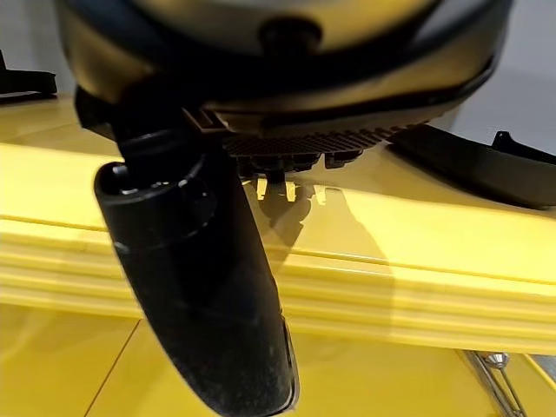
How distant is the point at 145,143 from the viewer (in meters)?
0.056

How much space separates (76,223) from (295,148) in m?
0.115

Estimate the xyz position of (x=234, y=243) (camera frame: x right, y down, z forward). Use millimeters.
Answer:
(-11, 7, 67)

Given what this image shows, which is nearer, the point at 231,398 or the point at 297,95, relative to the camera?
the point at 297,95

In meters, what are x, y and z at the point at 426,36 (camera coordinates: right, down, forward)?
(0.025, -0.030, 0.043)

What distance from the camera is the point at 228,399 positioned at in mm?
84

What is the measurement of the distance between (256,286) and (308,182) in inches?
5.29

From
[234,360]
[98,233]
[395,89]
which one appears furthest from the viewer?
[98,233]

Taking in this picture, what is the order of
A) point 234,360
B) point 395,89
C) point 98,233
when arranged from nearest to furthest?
point 395,89 < point 234,360 < point 98,233

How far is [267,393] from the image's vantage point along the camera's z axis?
88 millimetres

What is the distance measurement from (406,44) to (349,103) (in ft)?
0.041

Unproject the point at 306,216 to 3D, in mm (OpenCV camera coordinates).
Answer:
(16, 1, 146)

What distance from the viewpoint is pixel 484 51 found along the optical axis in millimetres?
49

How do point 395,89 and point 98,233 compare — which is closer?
point 395,89

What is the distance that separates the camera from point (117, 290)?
0.118 m

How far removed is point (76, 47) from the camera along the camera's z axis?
49 mm

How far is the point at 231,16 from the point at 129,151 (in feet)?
0.110

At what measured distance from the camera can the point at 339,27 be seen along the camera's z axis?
4.3 centimetres

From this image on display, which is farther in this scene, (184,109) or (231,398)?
(231,398)

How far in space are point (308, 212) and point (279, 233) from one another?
0.030 metres

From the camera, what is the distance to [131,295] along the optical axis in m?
0.118

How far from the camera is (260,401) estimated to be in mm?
88

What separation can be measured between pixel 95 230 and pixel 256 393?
98mm
